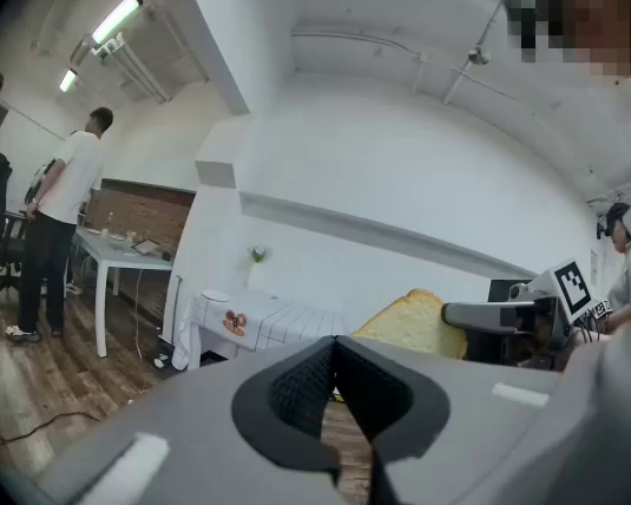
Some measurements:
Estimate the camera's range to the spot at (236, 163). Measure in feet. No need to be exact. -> 4 feet
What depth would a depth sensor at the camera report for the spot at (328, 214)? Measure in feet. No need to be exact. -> 4 feet
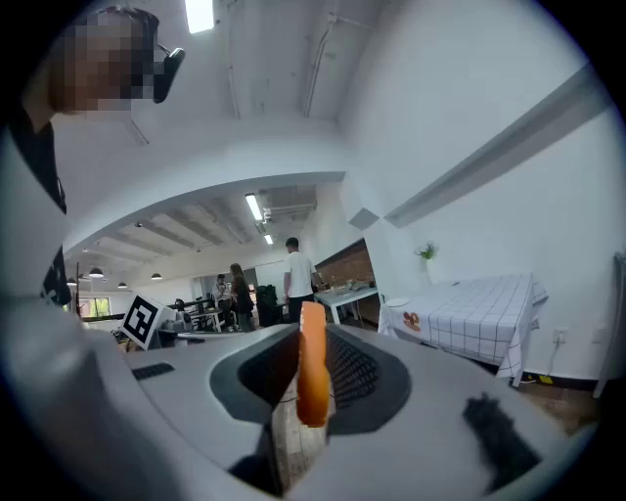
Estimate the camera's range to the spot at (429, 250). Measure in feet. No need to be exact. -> 3 feet
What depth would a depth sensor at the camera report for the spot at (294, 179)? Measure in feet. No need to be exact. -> 5 feet
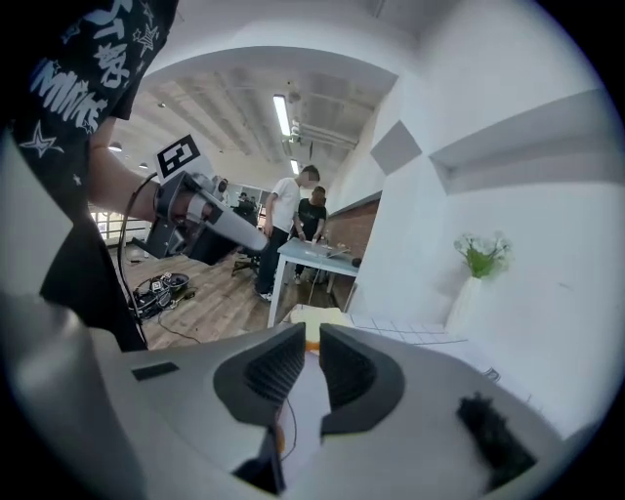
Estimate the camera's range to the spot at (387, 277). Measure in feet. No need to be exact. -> 2 feet
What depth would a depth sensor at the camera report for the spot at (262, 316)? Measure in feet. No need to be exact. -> 4 feet
